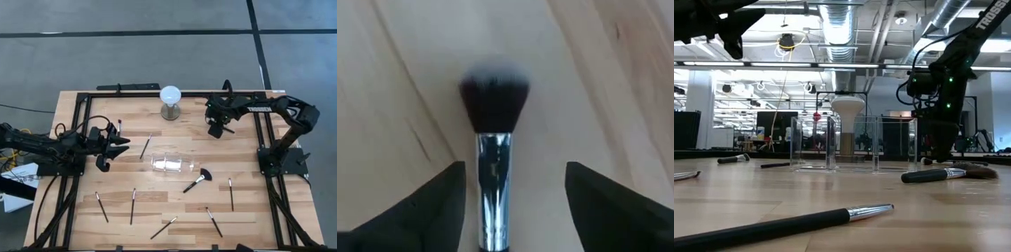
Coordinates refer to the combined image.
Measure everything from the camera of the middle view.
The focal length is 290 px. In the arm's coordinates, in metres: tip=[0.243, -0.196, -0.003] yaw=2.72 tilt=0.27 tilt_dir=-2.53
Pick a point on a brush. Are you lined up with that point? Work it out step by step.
Brush: at (494, 138)
Where the gripper would land: (512, 166)
Error right in the image ≈ -0.008 m
Error up in the image ≈ 0.012 m
Image right, in the arm's axes = (cos(yaw), sin(yaw)) = (cos(2.72), sin(2.72)) = (-0.912, 0.409)
Image up, in the arm's axes = (-sin(yaw), cos(yaw)) = (-0.409, -0.912)
Move = error right × image right + error up × image up = -0.008 × (-0.912, 0.409) + 0.012 × (-0.409, -0.912) = (0.002, -0.014) m
Target = tip + move = (0.243, -0.196) + (0.002, -0.014) = (0.245, -0.210) m
Length of the move = √(0.002² + (-0.014)²) = 0.014 m
Lined up (within 0.02 m)? 0.014 < 0.02, so yes
